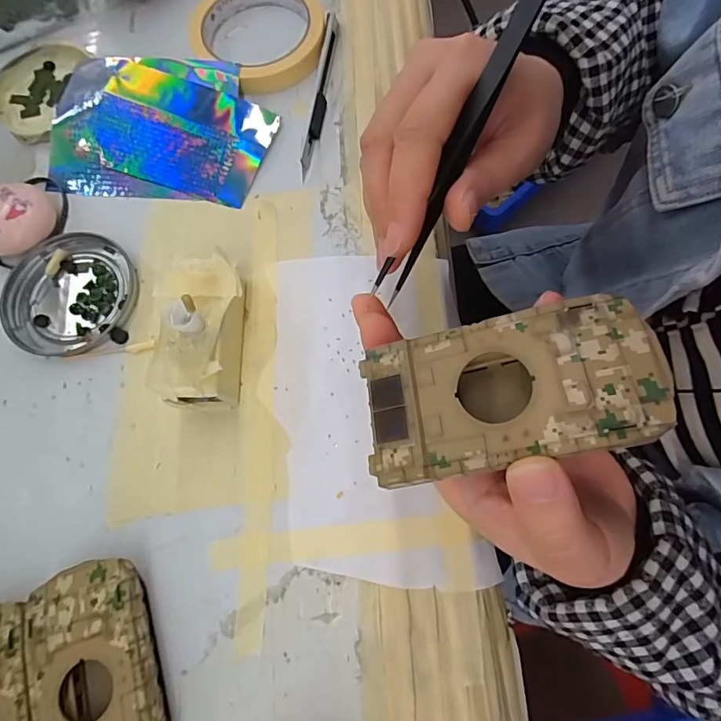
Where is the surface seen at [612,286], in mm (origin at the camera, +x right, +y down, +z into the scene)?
(166, -49, 284)

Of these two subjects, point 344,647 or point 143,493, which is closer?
point 344,647

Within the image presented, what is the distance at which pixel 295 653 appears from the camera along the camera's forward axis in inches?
9.50

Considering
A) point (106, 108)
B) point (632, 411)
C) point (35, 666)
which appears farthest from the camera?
point (106, 108)

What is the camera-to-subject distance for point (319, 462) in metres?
0.259

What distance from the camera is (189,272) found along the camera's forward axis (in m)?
0.257

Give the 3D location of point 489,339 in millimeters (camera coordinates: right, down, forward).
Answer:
(46, -8, 157)

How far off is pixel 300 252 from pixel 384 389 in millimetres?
156

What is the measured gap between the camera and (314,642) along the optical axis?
9.48 inches

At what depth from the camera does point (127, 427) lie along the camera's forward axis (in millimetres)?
277

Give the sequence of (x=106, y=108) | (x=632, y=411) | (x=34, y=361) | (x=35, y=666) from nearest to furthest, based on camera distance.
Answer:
(x=632, y=411) → (x=35, y=666) → (x=34, y=361) → (x=106, y=108)

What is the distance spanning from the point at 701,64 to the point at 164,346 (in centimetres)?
30.5

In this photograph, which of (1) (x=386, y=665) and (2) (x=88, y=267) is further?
(2) (x=88, y=267)

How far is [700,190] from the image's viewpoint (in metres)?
0.206

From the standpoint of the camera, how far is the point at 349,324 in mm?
276

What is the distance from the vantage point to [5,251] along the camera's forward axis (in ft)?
0.974

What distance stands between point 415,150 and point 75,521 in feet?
0.851

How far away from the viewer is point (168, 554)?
25.8cm

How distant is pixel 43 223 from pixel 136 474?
6.71 inches

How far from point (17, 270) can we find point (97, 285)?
0.179ft

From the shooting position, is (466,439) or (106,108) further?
(106,108)

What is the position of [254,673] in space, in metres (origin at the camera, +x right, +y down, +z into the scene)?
(-0.051, 0.152, 0.241)

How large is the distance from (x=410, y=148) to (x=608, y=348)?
98mm
